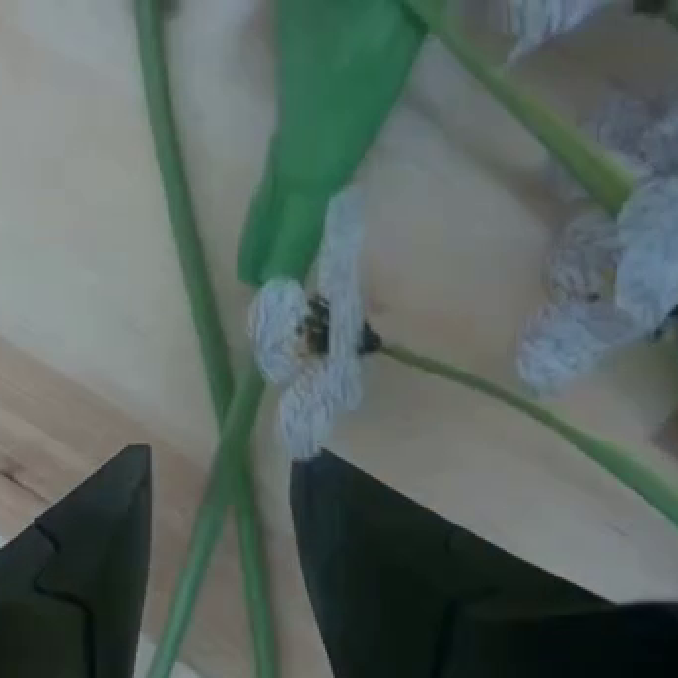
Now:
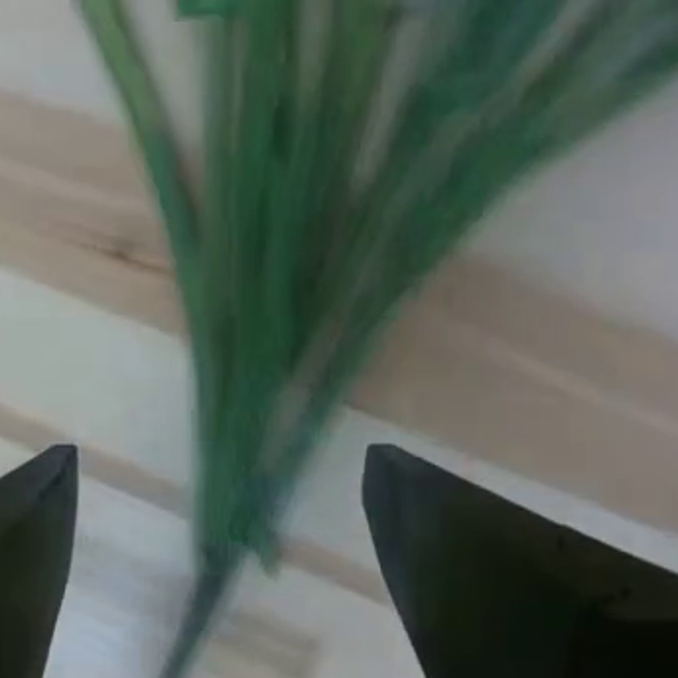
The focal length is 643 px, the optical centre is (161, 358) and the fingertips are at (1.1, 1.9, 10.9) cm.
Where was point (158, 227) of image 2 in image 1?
[51, 460]
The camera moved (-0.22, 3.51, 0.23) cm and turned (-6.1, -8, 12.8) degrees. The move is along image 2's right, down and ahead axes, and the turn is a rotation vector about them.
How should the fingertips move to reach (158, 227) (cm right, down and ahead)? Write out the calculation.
In image 1: (51, 460)
Lens distortion: small
Without the rotation = (51, 460) rotated by (6.1, 8, -12.8) degrees = (159, 402)
Parallax in y = 402 − 227 = 175 px
Pixels from centre = 402 − 358 = 44 px
Depth = (focal length × move down − pixels from centre × move ahead) / parallax = (643 × 3.51 − 44 × 0.23) / 175 = (2256.93 − 10.12) / 175 = 2246.81 / 175 = 12.8 cm
Right of the camera = (x − centre x) × depth / focal length = (158 − 161) × 12.8 / 643 = -0.1 cm
Down from the camera = (y − centre y) × depth / focal length = (227 − 358) × 12.8 / 643 = -2.6 cm
Offset = (right, down, depth) − fingertips = (-0.1, -2.6, 12.8) − (1.1, 1.9, 10.9) = (-1.2, -4.5, 1.9) cm
Between the fingers? no
